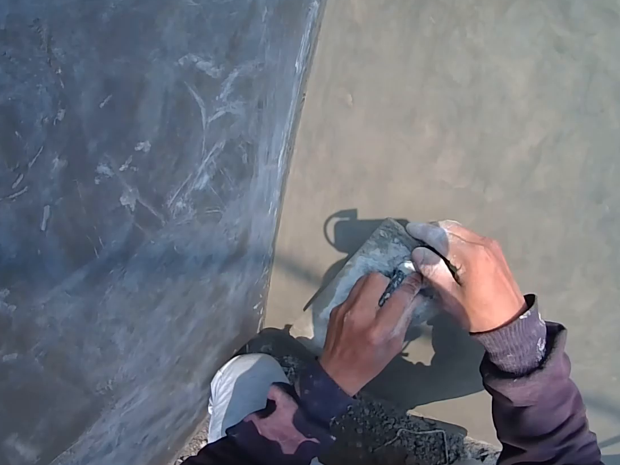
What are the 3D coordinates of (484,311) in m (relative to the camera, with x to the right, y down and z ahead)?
(0.137, 0.063, 0.246)

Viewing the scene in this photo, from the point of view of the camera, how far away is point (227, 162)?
13.00 inches

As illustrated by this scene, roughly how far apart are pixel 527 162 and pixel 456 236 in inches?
5.57

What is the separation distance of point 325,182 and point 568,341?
0.453 meters

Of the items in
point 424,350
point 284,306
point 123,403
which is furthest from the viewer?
point 284,306

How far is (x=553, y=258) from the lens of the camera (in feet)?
1.195

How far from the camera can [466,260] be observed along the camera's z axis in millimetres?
256

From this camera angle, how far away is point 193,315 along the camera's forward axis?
1.413 feet

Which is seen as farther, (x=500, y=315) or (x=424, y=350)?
(x=424, y=350)

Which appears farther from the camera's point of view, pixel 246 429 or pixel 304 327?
pixel 304 327

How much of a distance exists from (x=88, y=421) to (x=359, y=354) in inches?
11.84

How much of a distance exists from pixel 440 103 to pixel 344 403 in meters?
0.323

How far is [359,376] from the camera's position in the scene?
0.313m

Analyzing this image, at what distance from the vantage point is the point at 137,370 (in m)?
0.347

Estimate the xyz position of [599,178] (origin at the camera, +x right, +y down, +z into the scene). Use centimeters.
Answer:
(30.5, -6.0, 27.3)

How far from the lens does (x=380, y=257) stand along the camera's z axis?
0.354 meters

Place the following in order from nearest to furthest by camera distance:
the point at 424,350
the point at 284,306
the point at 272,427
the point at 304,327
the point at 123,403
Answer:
the point at 272,427 → the point at 123,403 → the point at 304,327 → the point at 424,350 → the point at 284,306

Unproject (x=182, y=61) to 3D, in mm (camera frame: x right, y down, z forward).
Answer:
(-86, -113, 201)

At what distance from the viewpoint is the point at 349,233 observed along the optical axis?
511 mm

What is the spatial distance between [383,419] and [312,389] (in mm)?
635

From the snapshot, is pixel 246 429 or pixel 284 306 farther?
pixel 284 306

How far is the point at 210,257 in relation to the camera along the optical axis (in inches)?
15.65

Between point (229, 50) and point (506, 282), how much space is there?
11.24 inches
